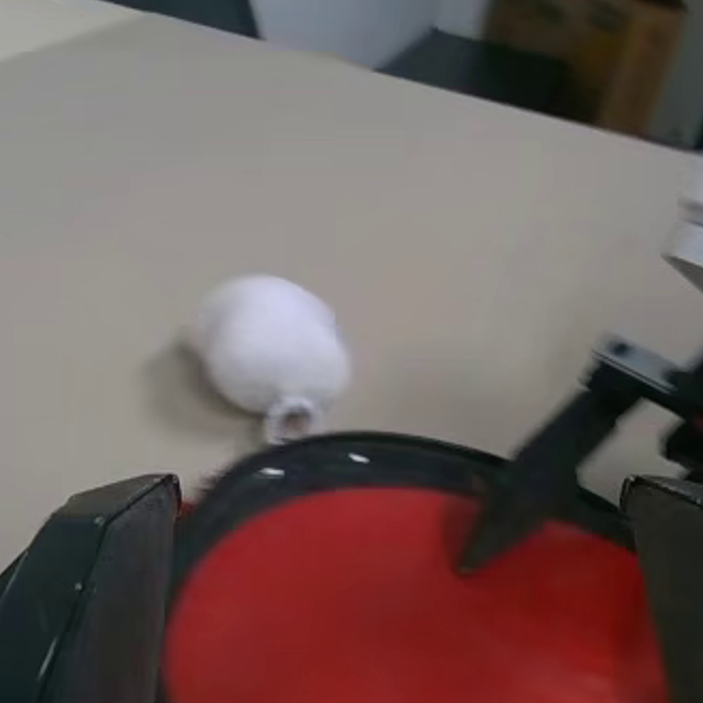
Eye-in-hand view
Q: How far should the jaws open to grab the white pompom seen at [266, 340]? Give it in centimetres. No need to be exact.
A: ~6 cm
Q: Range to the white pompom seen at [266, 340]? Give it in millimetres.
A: ~301 mm
